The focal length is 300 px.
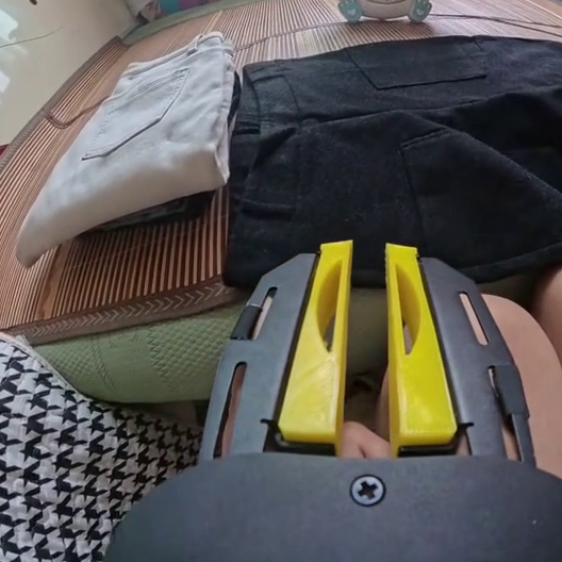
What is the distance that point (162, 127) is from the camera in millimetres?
341

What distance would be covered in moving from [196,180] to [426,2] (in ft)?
2.694

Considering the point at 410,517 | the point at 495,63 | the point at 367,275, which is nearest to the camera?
the point at 410,517

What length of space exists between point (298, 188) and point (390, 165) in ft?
0.409

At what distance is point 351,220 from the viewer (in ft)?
1.111

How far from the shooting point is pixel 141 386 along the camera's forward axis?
38.4 cm

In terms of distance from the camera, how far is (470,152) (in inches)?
11.60

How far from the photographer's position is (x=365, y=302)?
287 mm

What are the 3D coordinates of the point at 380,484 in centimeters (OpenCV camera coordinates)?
(1.6, 4.0, 4.9)

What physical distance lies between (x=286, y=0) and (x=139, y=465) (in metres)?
1.606

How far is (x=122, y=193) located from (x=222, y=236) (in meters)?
0.138

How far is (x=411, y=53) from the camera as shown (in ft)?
1.591

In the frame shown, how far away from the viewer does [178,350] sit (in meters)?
0.361

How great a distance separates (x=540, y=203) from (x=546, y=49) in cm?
68.5

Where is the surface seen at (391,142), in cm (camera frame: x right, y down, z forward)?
(14.4, -19.4, 36.7)

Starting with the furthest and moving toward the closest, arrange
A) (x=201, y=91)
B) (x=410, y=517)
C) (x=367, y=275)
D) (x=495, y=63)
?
(x=495, y=63) > (x=201, y=91) > (x=367, y=275) > (x=410, y=517)

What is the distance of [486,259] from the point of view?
27.8 centimetres

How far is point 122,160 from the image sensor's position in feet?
1.109

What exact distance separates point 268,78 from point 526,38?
74.0 cm

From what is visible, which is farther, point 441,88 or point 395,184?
point 441,88

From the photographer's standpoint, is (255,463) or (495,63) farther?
(495,63)

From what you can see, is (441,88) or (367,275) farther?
(441,88)

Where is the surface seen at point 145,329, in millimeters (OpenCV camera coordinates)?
(-176, 61, 373)
